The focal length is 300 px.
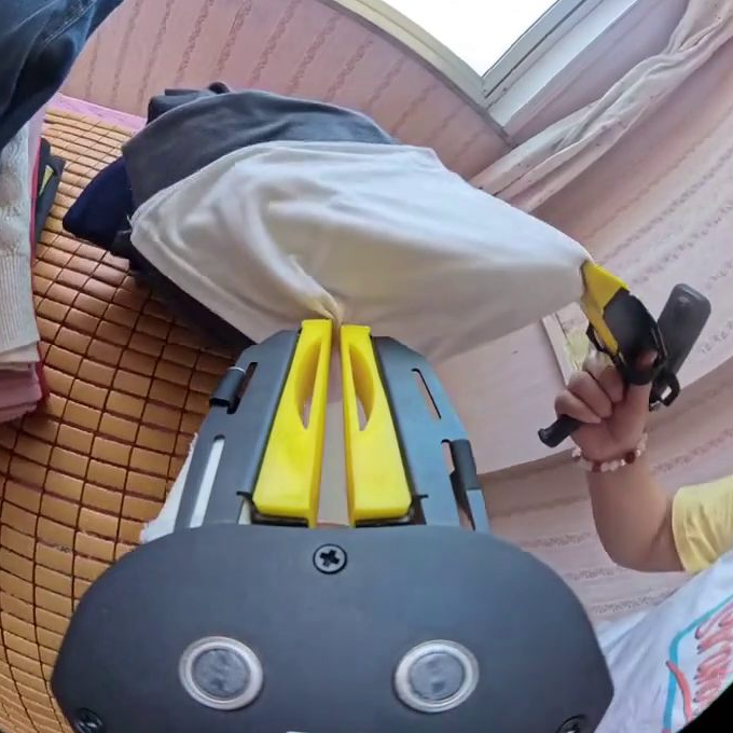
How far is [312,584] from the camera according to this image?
0.155 feet

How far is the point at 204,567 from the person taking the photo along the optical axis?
0.046 m

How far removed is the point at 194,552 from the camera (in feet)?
0.156

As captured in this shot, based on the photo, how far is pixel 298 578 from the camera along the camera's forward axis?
0.048 metres

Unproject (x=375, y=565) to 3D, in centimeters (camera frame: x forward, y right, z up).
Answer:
(5.1, 0.2, -3.7)

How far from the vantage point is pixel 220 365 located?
301mm

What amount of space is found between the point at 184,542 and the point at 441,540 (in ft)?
0.164

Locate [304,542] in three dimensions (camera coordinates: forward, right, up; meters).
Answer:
(0.053, -0.011, -0.034)

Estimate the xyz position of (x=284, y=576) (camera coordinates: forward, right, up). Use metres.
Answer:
(0.048, -0.014, -0.039)

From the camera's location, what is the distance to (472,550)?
0.175 feet

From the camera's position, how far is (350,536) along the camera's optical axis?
0.055 metres

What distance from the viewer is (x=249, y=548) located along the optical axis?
1.99 inches

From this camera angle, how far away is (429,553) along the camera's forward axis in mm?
53
